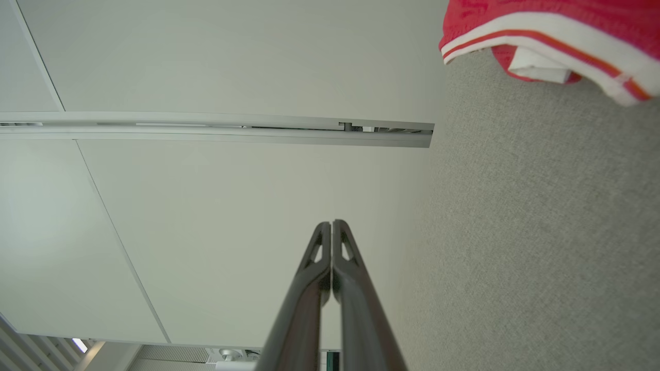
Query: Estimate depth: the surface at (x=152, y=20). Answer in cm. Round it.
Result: Close to 56 cm.
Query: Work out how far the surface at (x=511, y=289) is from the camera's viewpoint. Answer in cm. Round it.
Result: Roughly 19 cm.
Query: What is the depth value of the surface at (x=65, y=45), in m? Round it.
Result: About 0.56 m.
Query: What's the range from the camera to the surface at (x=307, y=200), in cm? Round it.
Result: About 77 cm from the camera.
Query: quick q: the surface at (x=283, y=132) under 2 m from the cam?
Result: Yes
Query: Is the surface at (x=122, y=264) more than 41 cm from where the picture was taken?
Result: Yes
